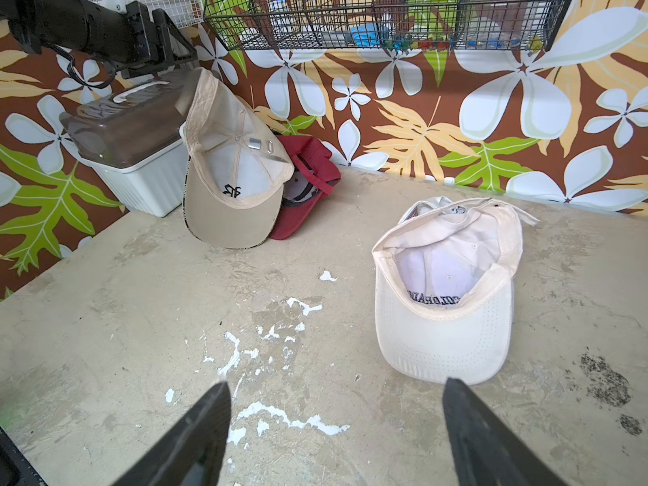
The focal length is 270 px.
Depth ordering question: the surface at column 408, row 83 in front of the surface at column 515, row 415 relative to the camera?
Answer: No.
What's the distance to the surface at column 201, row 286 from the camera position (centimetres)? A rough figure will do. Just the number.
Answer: 50
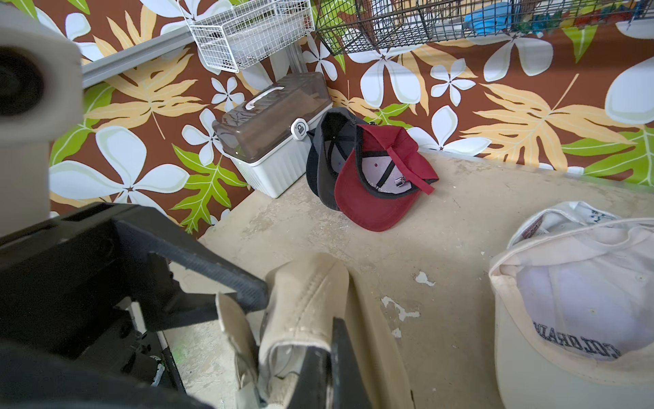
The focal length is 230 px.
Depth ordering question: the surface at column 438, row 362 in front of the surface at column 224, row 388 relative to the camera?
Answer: Yes.
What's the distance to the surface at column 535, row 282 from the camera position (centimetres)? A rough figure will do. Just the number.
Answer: 33
